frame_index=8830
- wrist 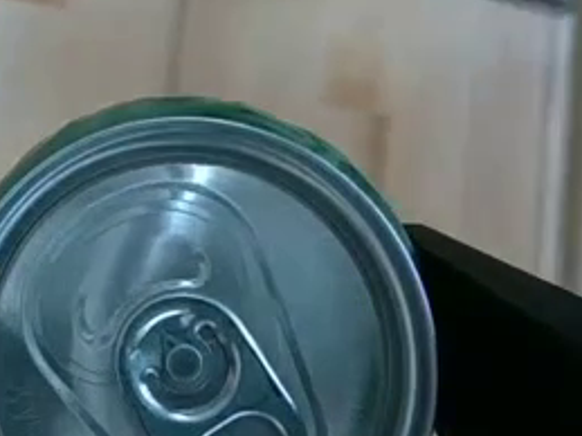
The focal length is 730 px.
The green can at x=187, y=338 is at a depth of 9 centimeters.
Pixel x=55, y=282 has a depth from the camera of 8 centimeters.
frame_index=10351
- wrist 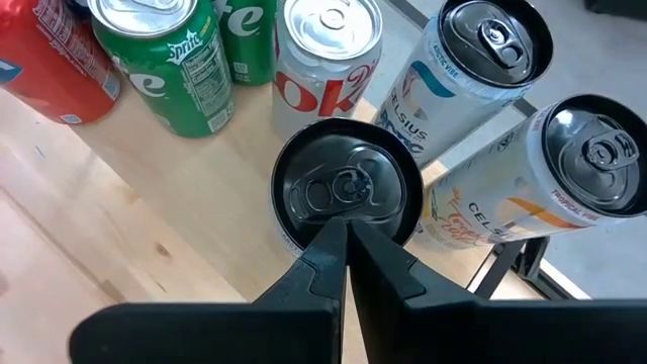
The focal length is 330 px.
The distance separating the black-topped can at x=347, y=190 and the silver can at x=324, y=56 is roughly 8 centimeters.
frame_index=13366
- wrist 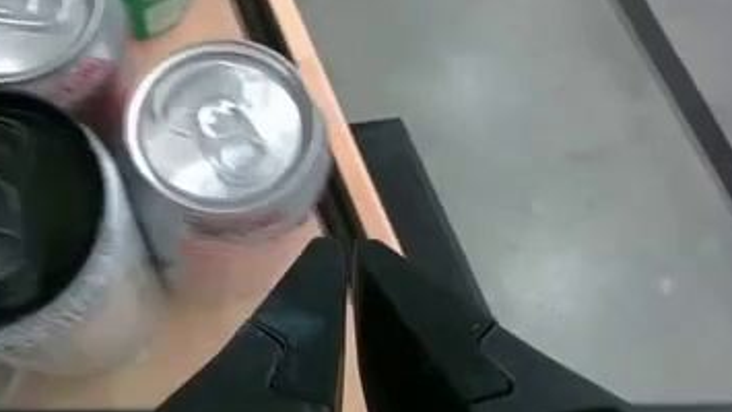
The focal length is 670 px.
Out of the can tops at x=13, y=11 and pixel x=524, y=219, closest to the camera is the can tops at x=13, y=11.
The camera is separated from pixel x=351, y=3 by 154 centimeters.
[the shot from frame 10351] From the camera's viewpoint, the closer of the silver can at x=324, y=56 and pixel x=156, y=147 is the silver can at x=324, y=56.
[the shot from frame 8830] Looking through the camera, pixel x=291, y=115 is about 38 centimeters away.
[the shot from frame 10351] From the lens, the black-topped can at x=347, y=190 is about 13 centimeters away.
